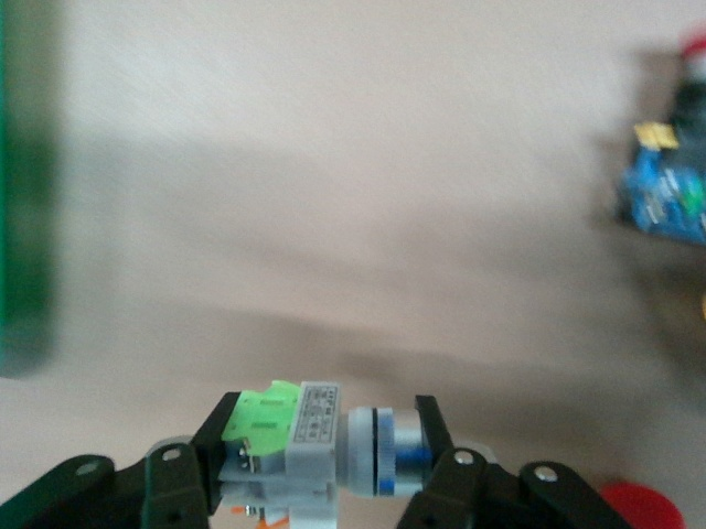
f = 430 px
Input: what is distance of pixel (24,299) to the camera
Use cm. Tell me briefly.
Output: Pixel (24,299) has a depth from the camera of 22.0 cm.
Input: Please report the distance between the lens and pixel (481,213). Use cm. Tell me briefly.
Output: From the viewpoint of this photo, pixel (481,213) is 19.5 cm away.
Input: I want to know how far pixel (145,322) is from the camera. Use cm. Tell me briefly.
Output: The camera is separated from pixel (145,322) by 21.9 cm.
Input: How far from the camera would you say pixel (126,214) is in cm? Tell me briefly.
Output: The depth of pixel (126,214) is 20.6 cm.
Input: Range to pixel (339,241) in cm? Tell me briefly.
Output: The distance between the lens and pixel (339,241) is 20.3 cm.
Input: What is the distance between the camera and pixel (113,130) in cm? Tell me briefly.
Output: The camera is separated from pixel (113,130) by 19.6 cm.
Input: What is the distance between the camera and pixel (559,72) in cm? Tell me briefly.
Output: Pixel (559,72) appears at a camera distance of 17.9 cm.
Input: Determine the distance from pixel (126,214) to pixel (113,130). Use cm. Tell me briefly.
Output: The real-world distance between pixel (126,214) and pixel (113,130) is approximately 3.9 cm.
